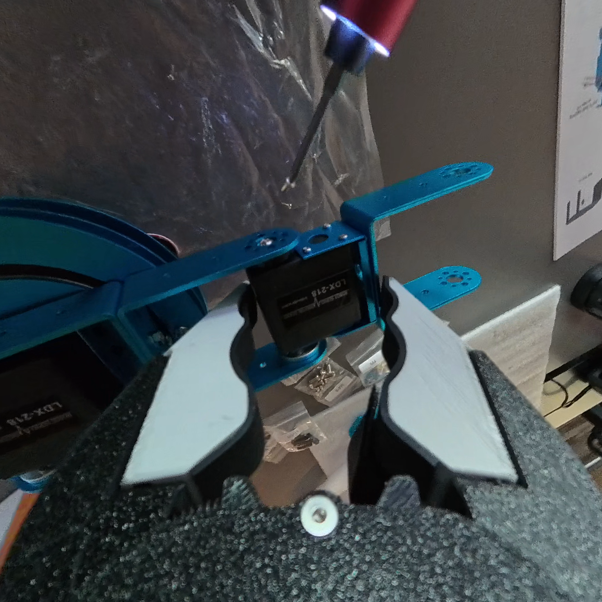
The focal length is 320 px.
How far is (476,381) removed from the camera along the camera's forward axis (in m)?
0.077

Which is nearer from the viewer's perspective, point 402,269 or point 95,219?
point 95,219

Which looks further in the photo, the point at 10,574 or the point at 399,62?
the point at 399,62

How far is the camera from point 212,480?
0.214 ft

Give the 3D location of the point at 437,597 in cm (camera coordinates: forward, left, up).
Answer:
(4.0, -1.9, -4.0)

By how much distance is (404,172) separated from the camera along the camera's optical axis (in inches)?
8.41

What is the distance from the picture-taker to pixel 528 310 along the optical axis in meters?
0.317

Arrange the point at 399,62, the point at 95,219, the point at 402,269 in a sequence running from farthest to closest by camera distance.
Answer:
the point at 402,269 > the point at 399,62 > the point at 95,219

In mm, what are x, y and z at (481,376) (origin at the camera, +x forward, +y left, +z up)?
(79, -48, -20)

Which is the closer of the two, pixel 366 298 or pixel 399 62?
pixel 366 298

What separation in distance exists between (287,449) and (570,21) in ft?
1.288

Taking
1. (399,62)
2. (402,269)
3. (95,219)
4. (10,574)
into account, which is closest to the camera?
(10,574)

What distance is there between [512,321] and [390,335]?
0.292 metres

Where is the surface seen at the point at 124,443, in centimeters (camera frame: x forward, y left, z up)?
(6.9, 3.7, -3.1)

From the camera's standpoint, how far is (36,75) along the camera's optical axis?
146mm

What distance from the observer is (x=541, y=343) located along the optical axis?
0.354 metres

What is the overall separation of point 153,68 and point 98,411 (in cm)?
15.1

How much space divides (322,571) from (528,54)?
29.2 centimetres

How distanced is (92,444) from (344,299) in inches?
3.62

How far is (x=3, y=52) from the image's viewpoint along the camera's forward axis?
141 mm

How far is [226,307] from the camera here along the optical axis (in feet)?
0.372

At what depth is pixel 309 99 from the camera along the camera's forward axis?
178 millimetres

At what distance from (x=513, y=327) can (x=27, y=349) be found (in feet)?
1.265
